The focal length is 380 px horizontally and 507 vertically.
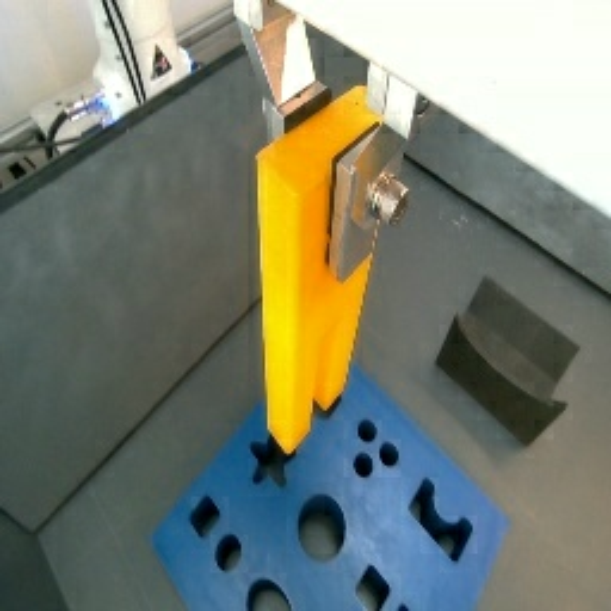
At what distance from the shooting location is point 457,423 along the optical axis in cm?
42.8

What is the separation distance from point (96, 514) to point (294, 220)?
38.4 cm

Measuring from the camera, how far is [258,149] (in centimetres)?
49.3

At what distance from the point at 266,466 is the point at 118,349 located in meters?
0.19

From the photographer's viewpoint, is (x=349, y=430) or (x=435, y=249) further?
(x=435, y=249)

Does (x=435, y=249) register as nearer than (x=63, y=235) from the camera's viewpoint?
No

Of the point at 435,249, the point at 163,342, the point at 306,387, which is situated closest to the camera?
the point at 306,387

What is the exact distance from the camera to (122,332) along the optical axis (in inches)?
16.26

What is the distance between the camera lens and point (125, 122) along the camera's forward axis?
0.42m

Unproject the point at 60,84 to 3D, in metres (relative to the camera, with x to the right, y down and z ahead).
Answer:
(-0.504, -0.356, 0.786)

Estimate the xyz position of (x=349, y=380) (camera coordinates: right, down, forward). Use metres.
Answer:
(0.054, 0.058, 0.397)

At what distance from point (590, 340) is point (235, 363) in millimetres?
456

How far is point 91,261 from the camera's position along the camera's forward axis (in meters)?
0.39

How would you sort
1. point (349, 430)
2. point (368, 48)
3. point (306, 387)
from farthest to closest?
point (349, 430), point (306, 387), point (368, 48)

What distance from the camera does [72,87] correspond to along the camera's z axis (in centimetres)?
73.3

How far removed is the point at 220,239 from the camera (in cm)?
47.0

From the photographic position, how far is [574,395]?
44.2 centimetres

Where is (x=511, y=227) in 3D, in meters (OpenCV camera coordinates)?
(0.323, -0.091, 0.560)

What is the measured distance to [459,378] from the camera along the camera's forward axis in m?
0.44

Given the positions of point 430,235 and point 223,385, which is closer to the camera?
point 223,385

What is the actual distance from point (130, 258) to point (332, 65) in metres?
0.36

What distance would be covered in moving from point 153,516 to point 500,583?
1.134 feet

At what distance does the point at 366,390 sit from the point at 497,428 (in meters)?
0.16
